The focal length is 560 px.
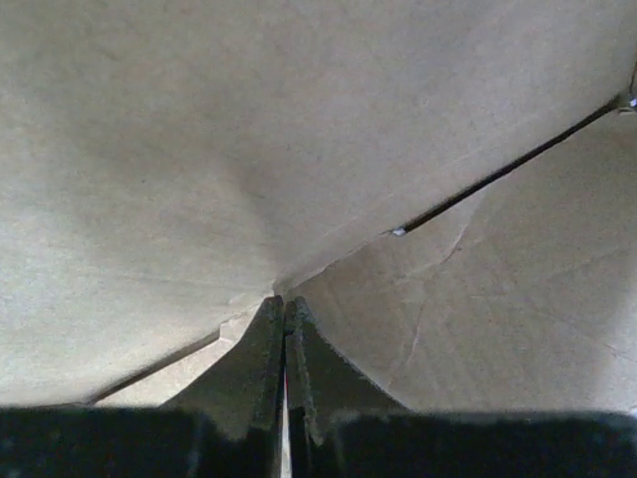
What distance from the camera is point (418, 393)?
142 millimetres

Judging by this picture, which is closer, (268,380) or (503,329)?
(268,380)

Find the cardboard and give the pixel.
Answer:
[70,128]

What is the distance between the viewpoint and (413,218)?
146mm

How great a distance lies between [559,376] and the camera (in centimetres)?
12.9

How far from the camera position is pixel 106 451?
3.1 cm

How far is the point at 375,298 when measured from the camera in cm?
14.8

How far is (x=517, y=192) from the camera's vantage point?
13.8cm

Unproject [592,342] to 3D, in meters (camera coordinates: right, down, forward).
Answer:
(0.061, 0.023, 0.127)

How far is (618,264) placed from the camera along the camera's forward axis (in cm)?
12.7

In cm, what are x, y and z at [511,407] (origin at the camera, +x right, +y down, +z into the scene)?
(4.6, 4.0, 13.4)

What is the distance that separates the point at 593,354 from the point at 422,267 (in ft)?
0.14

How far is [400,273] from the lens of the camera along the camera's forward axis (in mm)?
146

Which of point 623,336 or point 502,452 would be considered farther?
point 623,336

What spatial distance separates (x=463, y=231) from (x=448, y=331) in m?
0.03

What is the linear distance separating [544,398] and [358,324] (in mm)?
48

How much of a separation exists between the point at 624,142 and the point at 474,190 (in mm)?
35

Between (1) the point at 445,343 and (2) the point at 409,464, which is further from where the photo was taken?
(1) the point at 445,343
